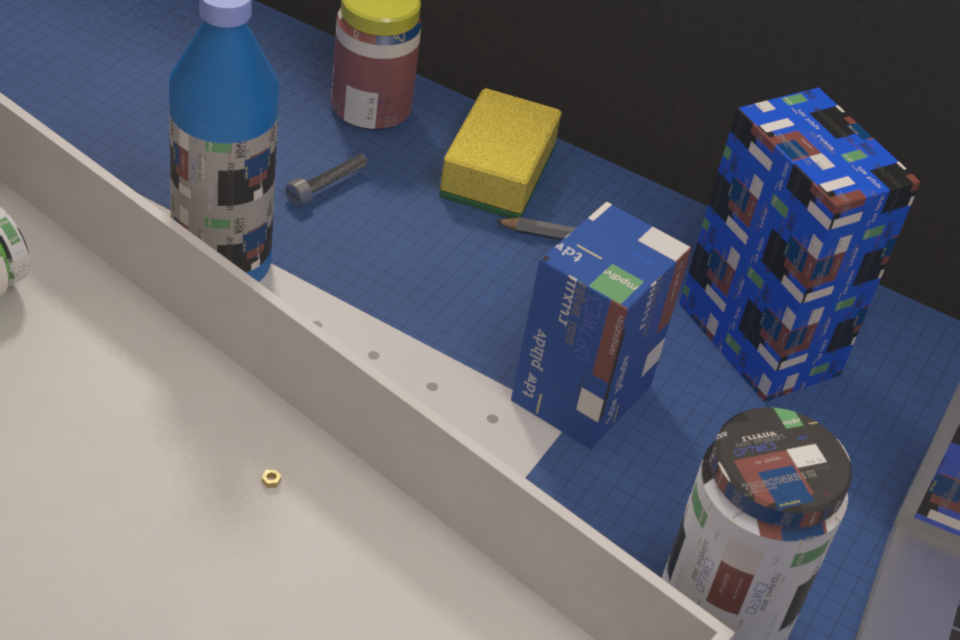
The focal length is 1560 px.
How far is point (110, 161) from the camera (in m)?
1.104
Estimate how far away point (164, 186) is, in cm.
109.3
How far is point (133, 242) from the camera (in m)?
0.989
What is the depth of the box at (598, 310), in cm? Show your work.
Actual span ≈ 14.1 cm
Opposite edges: (563, 432), (627, 213)
Span in the image = sqrt((627 - 563)^2 + (432 - 213)^2) = 228 px
Distance from the camera = focal length * actual span / span in the image = 1560 * 14.1 / 228 = 96.5 cm
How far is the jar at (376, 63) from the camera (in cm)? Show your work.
Actual span ≈ 5.9 cm
Opposite edges: (334, 60), (416, 66)
Span in the image = sqrt((416 - 334)^2 + (66 - 60)^2) = 82 px
Distance from the camera = focal length * actual span / span in the image = 1560 * 5.9 / 82 = 112.2 cm
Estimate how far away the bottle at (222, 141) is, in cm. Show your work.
Actual span ≈ 6.4 cm
Opposite edges: (170, 141), (276, 141)
Span in the image = 276 - 170 = 106 px
Distance from the camera = focal length * actual span / span in the image = 1560 * 6.4 / 106 = 94.2 cm
